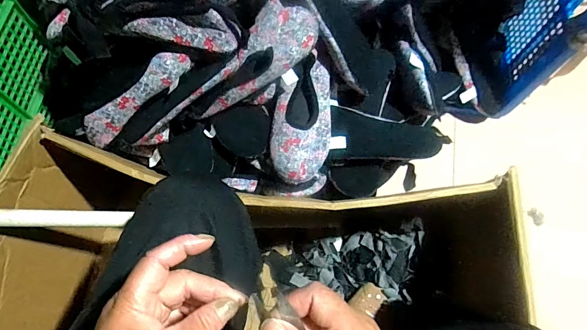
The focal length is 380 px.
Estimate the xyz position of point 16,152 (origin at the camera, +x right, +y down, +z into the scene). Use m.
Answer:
(-0.409, -0.019, 0.535)

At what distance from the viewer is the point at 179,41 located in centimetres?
53.7

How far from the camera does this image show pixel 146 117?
595 mm

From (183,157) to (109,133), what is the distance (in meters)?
0.125

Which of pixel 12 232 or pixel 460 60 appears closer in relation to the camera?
pixel 12 232

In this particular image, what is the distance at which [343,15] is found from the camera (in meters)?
0.707

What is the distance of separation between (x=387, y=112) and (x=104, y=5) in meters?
0.523

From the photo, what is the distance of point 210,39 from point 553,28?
0.702 m

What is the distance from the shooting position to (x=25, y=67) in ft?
2.300

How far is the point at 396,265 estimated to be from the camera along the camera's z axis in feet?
2.328

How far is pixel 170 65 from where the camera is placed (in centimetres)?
55.9

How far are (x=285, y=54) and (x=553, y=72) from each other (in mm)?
571

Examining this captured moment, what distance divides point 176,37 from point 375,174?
40.7 cm

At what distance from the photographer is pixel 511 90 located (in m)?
0.908

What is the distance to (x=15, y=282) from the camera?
56.5 cm

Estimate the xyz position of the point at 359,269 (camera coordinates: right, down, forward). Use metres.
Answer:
(0.127, 0.202, 0.730)

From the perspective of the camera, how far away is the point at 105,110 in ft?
1.866

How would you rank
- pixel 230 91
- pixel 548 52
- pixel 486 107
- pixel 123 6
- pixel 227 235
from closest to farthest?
pixel 227 235 → pixel 123 6 → pixel 230 91 → pixel 548 52 → pixel 486 107

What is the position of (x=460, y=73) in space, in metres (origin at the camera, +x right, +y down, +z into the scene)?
(0.369, -0.203, 0.877)

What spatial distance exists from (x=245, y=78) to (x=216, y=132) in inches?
4.44

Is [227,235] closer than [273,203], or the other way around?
[227,235]

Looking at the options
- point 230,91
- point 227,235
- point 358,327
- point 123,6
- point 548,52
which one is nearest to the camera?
point 358,327

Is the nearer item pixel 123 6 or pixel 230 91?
pixel 123 6
